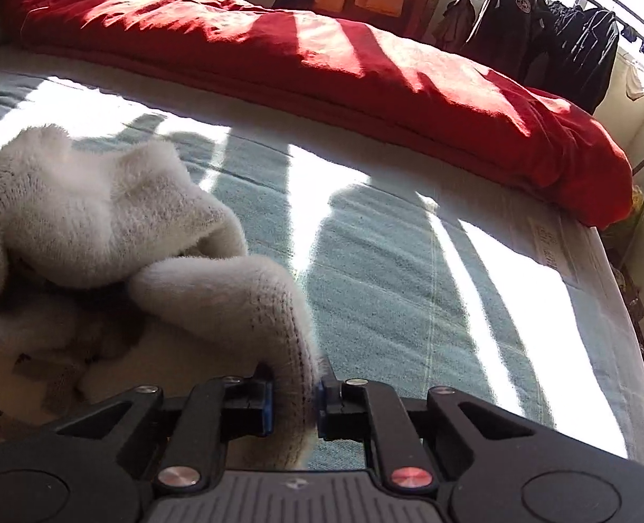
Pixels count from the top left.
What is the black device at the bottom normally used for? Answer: It is a gripper, used for grasping and holding objects.
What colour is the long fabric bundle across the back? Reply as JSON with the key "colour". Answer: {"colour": "red"}
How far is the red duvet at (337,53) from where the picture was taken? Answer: 720 mm.
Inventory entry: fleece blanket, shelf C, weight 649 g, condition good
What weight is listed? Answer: 649 g
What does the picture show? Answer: A black gripper is at a fluffy whitish fabric item on a sunlit blue-grey surface, with a long red bundle of fabric behind and dark clothes hanging at the top right.
